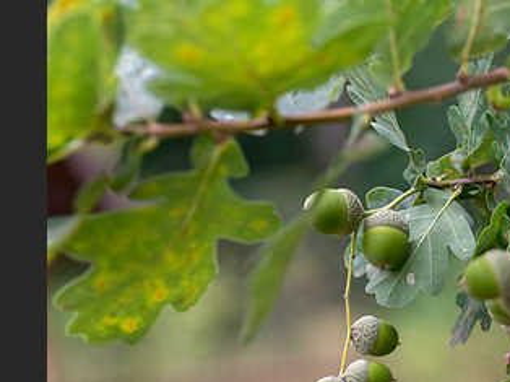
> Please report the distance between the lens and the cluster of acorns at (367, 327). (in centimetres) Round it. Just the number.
53
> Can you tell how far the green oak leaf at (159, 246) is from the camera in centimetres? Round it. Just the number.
43
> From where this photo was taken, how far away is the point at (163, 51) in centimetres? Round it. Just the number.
39
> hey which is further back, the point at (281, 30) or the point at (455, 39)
point at (455, 39)
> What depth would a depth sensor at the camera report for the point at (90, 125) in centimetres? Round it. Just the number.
40
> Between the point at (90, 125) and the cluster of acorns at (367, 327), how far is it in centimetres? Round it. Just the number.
17
